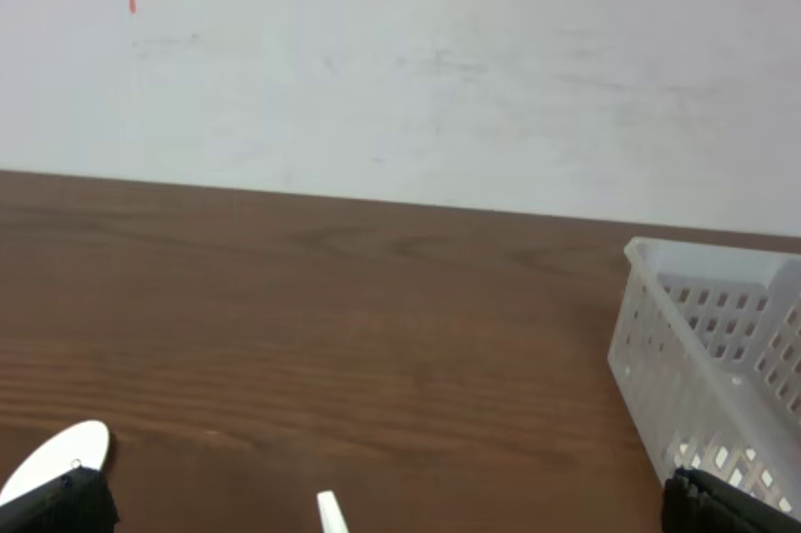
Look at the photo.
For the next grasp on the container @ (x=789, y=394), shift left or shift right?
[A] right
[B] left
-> [A]
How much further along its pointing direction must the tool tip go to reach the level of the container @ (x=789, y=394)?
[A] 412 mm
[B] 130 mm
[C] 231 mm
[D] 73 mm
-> [C]
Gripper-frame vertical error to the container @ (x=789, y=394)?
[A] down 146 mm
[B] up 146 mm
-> [A]
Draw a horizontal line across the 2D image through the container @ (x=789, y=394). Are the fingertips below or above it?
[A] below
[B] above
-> [A]
